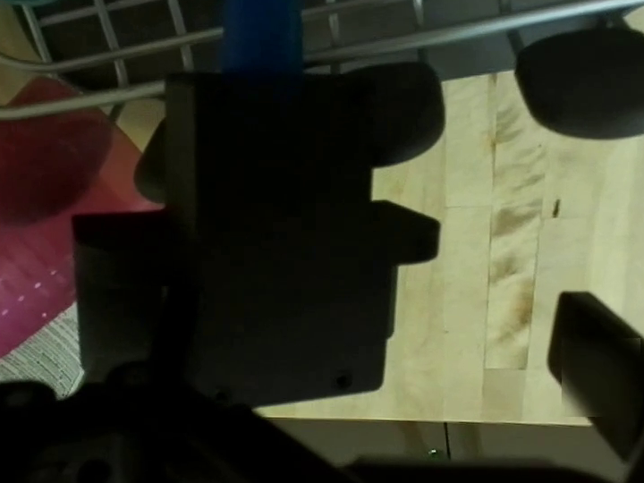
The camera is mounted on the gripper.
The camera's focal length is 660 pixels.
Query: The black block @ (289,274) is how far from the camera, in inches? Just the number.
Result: 6
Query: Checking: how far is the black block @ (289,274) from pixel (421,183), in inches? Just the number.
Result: 8
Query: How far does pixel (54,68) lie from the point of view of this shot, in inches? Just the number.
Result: 9
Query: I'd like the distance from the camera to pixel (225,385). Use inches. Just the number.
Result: 6
